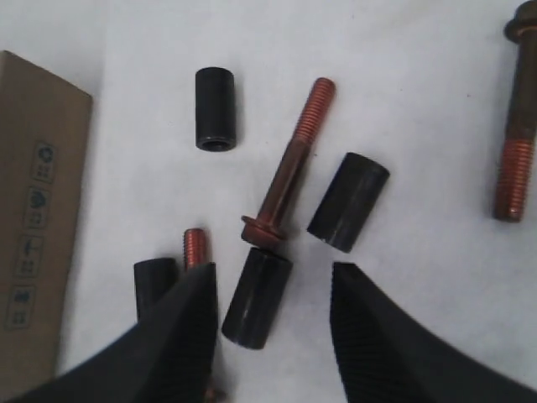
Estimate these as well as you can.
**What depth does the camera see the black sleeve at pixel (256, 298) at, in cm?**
15.1 cm

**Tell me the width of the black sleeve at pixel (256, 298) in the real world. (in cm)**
1.7 cm

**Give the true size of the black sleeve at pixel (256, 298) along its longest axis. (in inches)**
1.4 in

